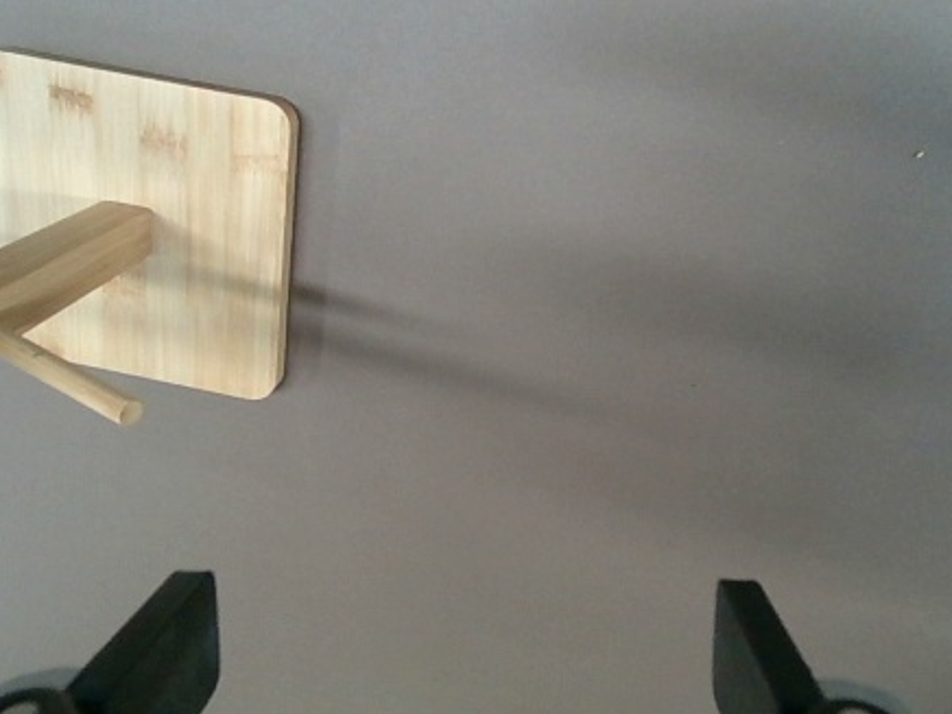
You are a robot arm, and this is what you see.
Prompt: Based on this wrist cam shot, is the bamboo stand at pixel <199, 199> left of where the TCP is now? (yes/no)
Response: Yes

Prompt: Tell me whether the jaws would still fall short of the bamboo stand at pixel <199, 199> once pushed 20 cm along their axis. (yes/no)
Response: Yes

